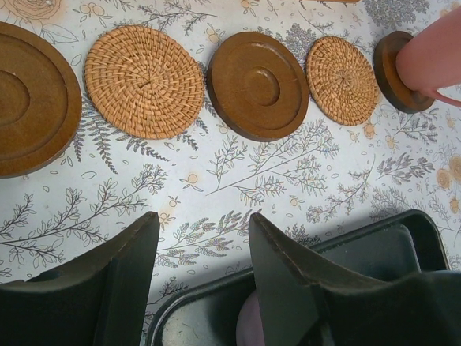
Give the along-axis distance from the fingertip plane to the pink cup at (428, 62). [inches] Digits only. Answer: 9.6
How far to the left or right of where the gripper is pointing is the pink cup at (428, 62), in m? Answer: 0.254 to the right
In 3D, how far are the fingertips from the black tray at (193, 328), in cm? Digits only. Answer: 13.5
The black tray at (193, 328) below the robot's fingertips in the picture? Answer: yes
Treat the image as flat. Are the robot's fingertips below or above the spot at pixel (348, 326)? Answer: above
